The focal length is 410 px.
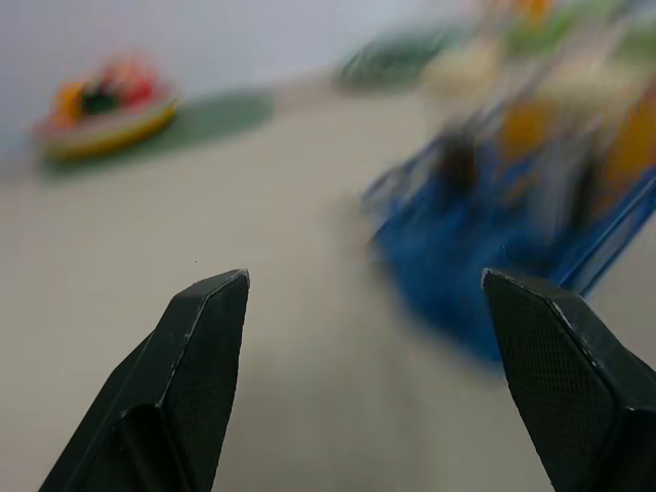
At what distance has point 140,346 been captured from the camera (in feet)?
0.224

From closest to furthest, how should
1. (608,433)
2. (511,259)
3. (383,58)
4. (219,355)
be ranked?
1. (608,433)
2. (219,355)
3. (511,259)
4. (383,58)

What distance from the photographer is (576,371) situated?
0.218ft

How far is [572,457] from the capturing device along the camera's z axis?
68 mm

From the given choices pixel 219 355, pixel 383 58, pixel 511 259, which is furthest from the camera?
pixel 383 58

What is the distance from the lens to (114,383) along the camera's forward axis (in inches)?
2.45

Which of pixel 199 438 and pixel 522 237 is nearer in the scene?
pixel 199 438

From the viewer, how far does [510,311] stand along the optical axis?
0.293 ft

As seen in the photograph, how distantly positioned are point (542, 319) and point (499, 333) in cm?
2.2

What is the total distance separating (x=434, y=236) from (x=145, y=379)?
0.639 feet

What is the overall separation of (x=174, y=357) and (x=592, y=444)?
0.220 feet

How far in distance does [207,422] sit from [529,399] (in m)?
0.063

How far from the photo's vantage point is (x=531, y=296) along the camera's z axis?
0.080 m

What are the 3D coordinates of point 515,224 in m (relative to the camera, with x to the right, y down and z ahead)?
(0.104, -0.013, 0.225)

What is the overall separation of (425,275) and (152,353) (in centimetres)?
17.2

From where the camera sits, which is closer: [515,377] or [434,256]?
[515,377]

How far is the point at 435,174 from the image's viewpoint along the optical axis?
24.3cm

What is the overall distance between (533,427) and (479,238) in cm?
15.6

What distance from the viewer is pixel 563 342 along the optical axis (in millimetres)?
70

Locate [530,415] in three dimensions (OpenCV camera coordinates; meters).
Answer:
(0.041, 0.034, 0.081)

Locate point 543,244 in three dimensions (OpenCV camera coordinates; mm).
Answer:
(114, -2, 214)

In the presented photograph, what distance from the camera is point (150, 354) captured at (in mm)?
65

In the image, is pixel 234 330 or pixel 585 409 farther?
pixel 234 330
